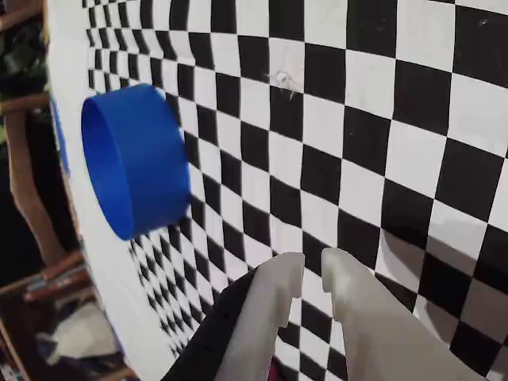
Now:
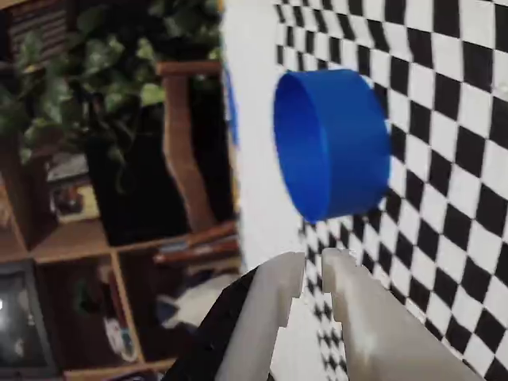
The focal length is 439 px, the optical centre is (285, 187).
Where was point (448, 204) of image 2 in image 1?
[243, 202]
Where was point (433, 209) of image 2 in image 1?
[231, 209]
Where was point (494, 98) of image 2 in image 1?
[270, 87]
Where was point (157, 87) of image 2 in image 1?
[1, 126]
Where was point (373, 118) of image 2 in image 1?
[167, 129]
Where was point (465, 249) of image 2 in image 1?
[267, 243]
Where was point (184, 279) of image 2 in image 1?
[54, 313]
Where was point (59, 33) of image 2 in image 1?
out of view
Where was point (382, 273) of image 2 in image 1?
[203, 279]
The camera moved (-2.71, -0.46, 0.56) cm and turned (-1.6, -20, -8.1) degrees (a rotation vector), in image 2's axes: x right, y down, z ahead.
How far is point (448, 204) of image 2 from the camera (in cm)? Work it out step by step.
Same point in image 1: (243, 202)
Lens distortion: too large to triangulate
Depth ≈ 20.4 cm
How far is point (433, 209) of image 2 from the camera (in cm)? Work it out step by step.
Same point in image 1: (231, 209)
Lens distortion: too large to triangulate
Depth ≈ 21.7 cm
